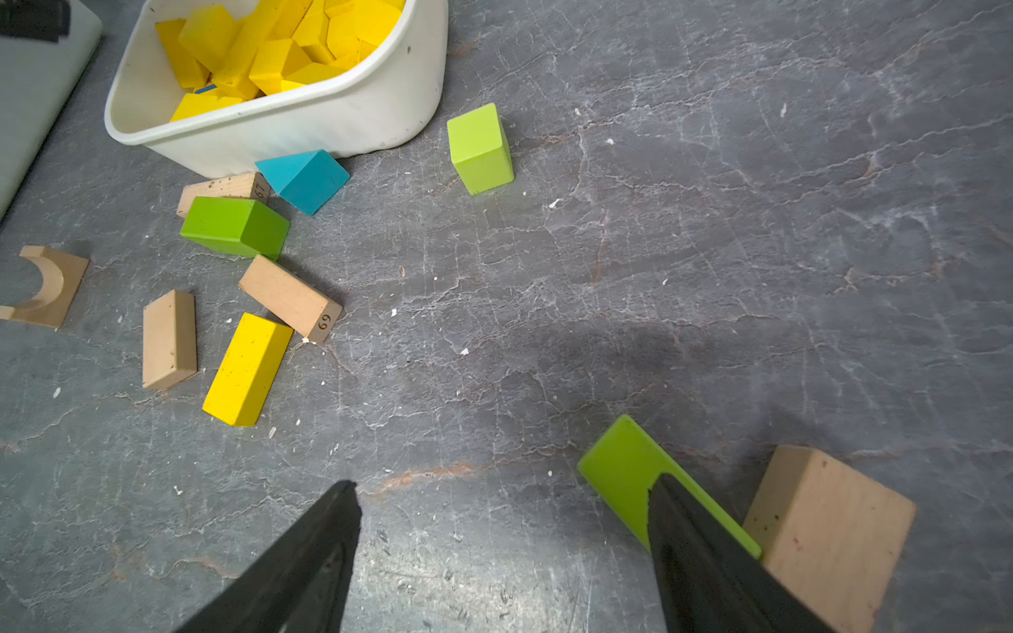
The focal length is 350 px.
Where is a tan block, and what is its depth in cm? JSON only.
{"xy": [828, 521], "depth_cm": 11.6}
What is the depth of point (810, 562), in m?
0.114
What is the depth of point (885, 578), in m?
0.109
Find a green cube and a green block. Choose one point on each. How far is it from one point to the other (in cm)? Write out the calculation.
Green cube: at (233, 225), depth ≈ 23.4 cm
Green block: at (480, 148), depth ≈ 19.5 cm
Difference across the image ≈ 16.7 cm
Depth difference = 23.4 − 19.5 = 3.9 cm
Distance = √(difference across the image² + depth difference²) = √(16.7² + 3.9²) = 17.1 cm
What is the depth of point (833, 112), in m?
0.180
